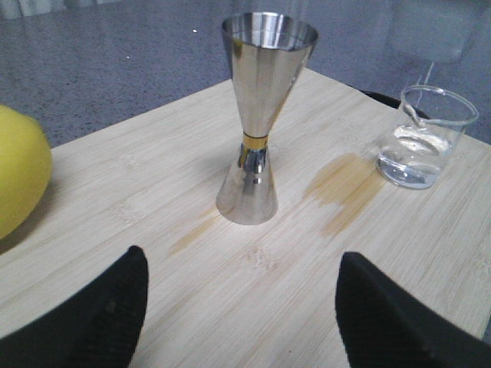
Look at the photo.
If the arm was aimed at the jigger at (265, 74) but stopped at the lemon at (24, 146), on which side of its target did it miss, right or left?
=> left
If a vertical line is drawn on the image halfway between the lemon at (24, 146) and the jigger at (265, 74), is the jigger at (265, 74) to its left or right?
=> right
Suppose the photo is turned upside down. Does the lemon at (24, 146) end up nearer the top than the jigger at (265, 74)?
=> yes
